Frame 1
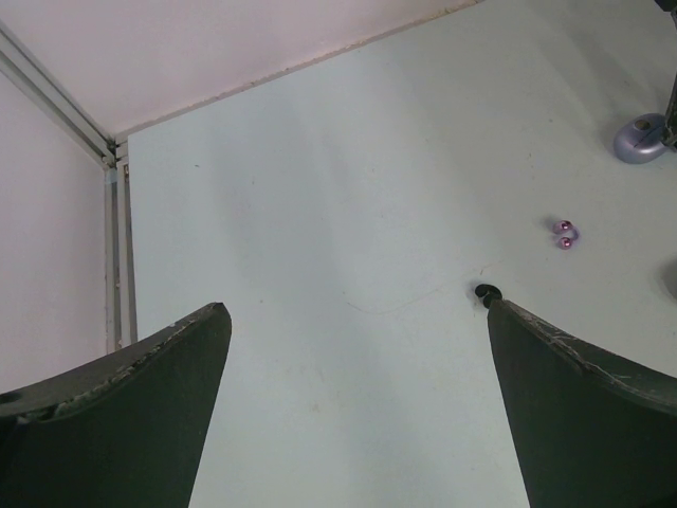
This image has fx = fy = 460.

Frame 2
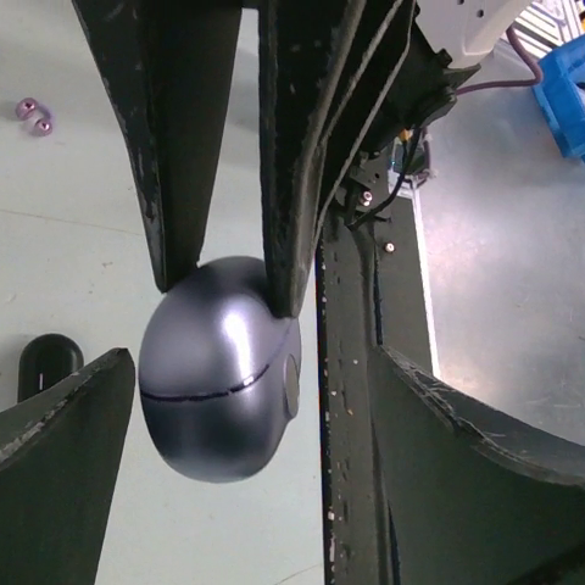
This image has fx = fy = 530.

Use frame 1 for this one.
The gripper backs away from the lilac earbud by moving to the left.
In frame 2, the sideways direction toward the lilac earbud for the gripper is left.
